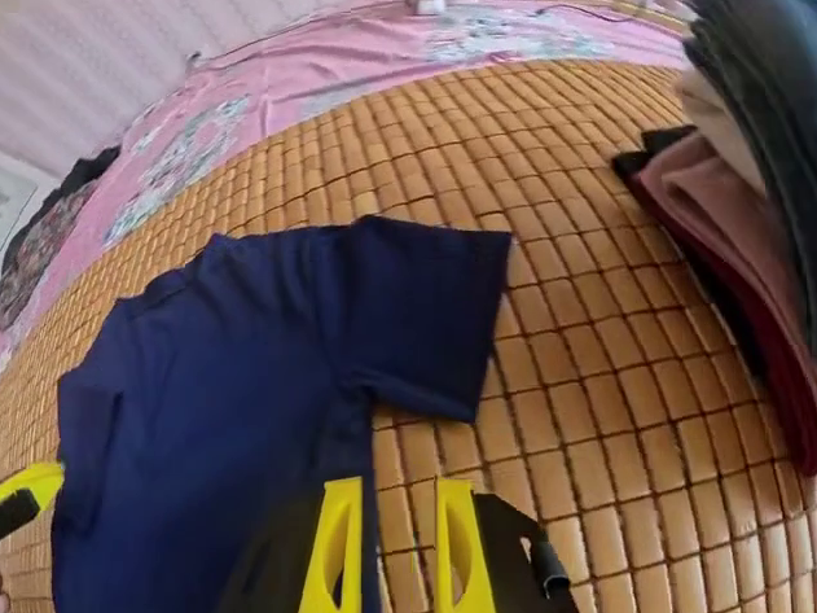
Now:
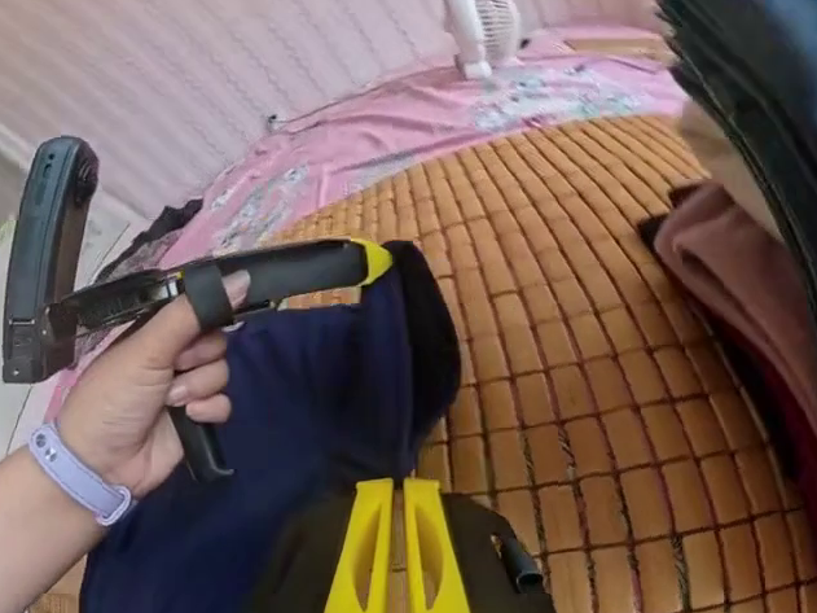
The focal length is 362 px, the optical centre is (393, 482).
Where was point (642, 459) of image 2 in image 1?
[634, 361]
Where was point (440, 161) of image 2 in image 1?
[401, 89]
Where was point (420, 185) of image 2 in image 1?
[382, 112]
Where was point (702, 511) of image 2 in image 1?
[679, 404]
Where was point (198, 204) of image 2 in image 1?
[115, 150]
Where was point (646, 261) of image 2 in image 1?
[621, 191]
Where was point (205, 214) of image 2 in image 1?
[125, 159]
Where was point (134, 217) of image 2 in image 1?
[43, 177]
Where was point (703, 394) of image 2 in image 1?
[679, 306]
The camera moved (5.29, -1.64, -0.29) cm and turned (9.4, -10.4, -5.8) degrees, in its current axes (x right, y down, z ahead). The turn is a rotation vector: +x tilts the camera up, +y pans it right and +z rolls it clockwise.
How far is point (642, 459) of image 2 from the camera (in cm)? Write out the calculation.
Match in image 1: (634, 361)
Lens distortion: too large to triangulate
Depth ≈ 17.2 cm
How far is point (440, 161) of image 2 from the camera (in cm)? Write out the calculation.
Match in image 1: (401, 89)
Lens distortion: too large to triangulate
Depth ≈ 36.2 cm
